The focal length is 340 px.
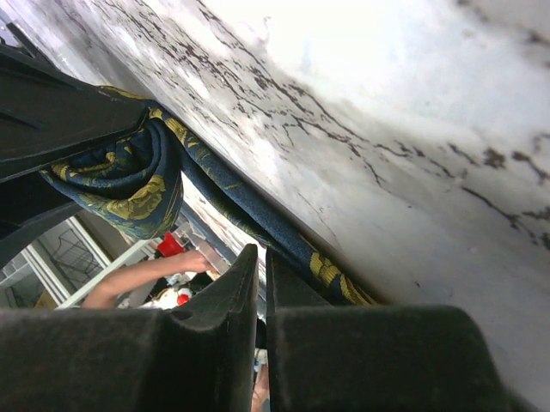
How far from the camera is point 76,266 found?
2.20 metres

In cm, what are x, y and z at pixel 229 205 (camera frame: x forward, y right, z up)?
(13.4, -1.9, 0.1)

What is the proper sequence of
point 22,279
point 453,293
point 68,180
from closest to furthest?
point 453,293 < point 68,180 < point 22,279

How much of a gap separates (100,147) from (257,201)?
0.07 m

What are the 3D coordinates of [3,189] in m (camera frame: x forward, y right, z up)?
(0.161, -0.132, 0.009)

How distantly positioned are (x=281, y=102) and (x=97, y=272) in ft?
8.13

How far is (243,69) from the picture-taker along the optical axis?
69 millimetres

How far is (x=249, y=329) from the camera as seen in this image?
4.08 inches

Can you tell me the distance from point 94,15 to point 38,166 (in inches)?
2.39

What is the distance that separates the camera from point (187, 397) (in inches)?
1.87

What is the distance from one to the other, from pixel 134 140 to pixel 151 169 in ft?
0.06

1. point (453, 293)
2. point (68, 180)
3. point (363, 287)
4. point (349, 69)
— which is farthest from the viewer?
point (68, 180)

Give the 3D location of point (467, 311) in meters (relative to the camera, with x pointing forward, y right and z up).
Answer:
(0.069, 0.039, -0.021)

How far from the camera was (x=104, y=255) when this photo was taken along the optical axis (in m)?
2.17

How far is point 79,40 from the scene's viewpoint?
0.18 metres

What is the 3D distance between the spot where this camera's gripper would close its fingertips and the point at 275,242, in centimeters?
2.9

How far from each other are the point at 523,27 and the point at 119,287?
3.482 ft

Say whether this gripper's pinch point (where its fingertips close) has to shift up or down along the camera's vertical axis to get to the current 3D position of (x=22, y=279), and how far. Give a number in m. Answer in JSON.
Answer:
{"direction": "down", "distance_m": 0.446}

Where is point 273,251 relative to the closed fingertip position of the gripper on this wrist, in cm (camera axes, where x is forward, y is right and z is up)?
(-2.1, 0.5, 0.3)

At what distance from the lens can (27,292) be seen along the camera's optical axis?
2163mm

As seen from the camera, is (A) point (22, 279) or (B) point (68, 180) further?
(A) point (22, 279)

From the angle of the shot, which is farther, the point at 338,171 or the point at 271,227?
the point at 271,227

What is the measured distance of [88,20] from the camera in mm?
136

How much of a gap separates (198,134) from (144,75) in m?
0.03

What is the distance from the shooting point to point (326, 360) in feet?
0.10

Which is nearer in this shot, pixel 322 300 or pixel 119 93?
pixel 322 300

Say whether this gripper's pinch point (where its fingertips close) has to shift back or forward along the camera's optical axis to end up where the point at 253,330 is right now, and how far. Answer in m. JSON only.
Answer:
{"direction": "back", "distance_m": 0.035}
